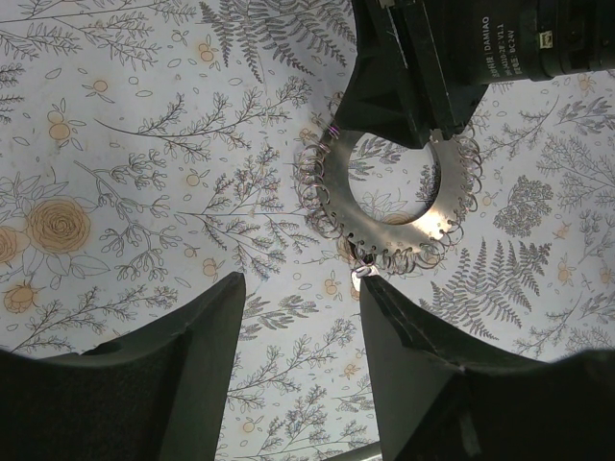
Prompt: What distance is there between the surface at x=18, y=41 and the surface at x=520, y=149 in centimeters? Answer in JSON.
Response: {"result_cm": 41.4}

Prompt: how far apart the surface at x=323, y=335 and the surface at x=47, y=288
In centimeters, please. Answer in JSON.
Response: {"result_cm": 20.8}

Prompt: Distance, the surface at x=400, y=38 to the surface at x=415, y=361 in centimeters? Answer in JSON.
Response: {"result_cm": 15.5}

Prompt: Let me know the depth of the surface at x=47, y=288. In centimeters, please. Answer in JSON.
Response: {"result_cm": 25.8}

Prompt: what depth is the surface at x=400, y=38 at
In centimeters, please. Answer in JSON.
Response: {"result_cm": 17.6}

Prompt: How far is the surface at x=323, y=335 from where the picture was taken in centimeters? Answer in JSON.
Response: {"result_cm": 31.4}

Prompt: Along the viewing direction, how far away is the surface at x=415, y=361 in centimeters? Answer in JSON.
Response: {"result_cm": 8.1}

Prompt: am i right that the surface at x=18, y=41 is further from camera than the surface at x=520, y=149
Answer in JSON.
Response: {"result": false}

